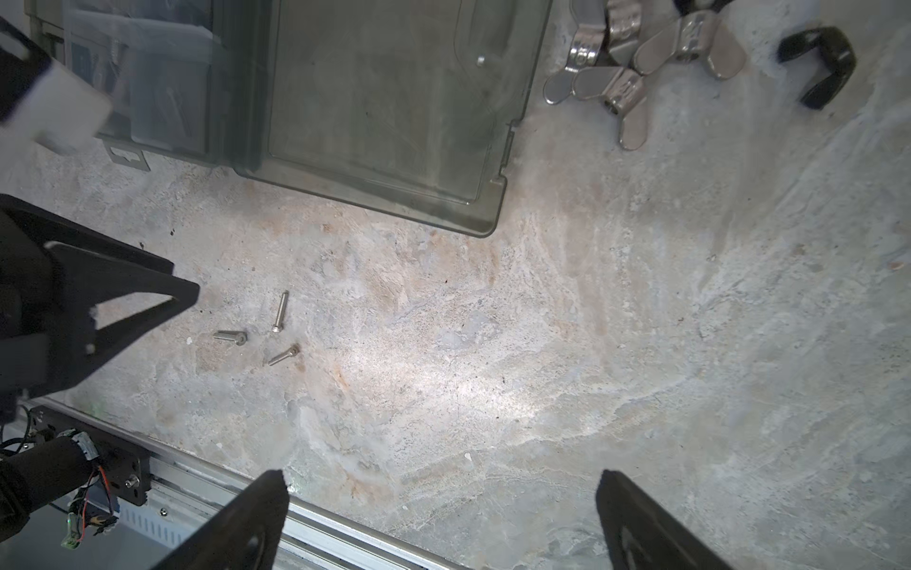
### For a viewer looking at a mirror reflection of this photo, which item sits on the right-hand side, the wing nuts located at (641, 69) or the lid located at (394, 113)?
the lid

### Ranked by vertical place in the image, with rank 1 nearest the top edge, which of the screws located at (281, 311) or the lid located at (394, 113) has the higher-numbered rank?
the screws

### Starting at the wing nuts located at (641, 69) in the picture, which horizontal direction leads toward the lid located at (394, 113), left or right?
left

